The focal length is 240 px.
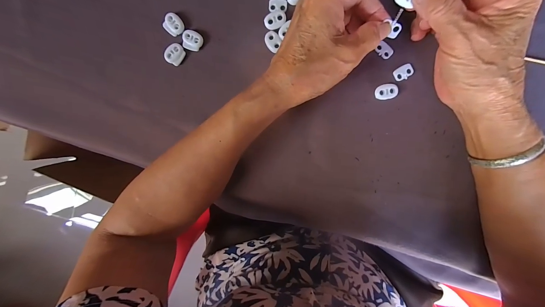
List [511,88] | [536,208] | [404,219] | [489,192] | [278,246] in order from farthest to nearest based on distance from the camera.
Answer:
[278,246], [404,219], [489,192], [536,208], [511,88]

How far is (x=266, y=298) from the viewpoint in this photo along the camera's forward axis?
9.50 inches

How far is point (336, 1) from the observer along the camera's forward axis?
0.568ft

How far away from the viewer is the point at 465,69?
0.594ft

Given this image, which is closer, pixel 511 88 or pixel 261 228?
pixel 511 88

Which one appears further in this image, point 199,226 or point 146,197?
point 199,226

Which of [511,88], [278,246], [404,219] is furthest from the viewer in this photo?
[278,246]

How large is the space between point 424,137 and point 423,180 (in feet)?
0.155

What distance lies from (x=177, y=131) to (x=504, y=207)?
0.340m

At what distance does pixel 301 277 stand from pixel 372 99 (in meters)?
0.229

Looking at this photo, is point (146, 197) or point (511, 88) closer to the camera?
point (511, 88)

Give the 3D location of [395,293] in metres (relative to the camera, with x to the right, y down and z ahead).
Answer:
(0.172, 0.196, 0.329)

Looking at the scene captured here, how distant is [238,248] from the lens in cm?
35.1

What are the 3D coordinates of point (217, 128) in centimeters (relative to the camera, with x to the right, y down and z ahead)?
(-5.0, -2.3, 21.4)

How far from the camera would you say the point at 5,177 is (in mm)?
1555

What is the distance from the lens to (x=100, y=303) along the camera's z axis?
0.596 ft

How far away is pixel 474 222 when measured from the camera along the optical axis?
254 millimetres

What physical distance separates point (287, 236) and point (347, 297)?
0.110 meters

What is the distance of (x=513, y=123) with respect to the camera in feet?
0.614

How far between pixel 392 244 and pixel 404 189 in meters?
0.068

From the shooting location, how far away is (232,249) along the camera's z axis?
354 mm

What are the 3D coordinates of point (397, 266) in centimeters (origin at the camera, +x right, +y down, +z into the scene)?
(19.5, 17.7, 36.7)

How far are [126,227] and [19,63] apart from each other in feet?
0.826
